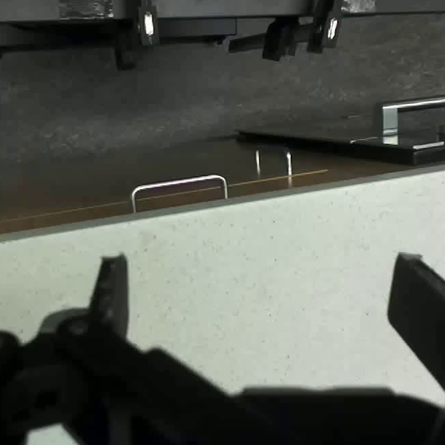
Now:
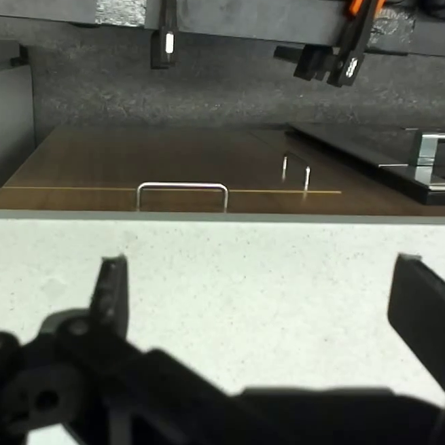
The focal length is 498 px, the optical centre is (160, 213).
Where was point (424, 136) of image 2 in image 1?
[384, 108]
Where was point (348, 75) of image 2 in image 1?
[330, 37]
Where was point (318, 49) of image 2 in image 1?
[286, 23]
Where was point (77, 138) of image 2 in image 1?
[29, 177]
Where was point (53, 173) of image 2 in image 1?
[23, 205]
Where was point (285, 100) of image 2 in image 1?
[226, 111]
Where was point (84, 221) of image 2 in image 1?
[94, 228]
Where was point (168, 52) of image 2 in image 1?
[148, 36]
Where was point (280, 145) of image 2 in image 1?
[240, 148]
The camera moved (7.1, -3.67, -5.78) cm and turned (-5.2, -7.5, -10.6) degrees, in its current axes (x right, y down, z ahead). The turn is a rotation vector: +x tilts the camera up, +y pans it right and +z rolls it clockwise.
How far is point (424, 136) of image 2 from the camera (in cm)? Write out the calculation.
Match in image 1: (384, 108)
Lens distortion: small
Without the rotation = (384, 108) rotated by (5.2, 7.5, 10.6) degrees = (495, 104)
Parallax in x = 495 - 424 = 71 px
Pixels from centre = 495 - 160 = 335 px
Depth = (focal length * move right - pixels from centre * move ahead) / parallax = (498 * 7.1 - 335 * (-5.78)) / 71 = (3535.8 - (-1936.3)) / 71 = 5472.1 / 71 = 77.1 cm
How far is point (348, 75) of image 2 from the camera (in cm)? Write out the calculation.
Match in image 1: (330, 37)
Lens distortion: small
Without the rotation = (330, 37) rotated by (5.2, 7.5, 10.6) degrees = (452, 16)
Parallax in x = 452 - 348 = 104 px
Pixels from centre = 452 - 160 = 292 px
Depth = (focal length * move right - pixels from centre * move ahead) / parallax = (498 * 7.1 - 292 * (-5.78)) / 104 = (3535.8 - (-1687.76)) / 104 = 5223.56 / 104 = 50.2 cm
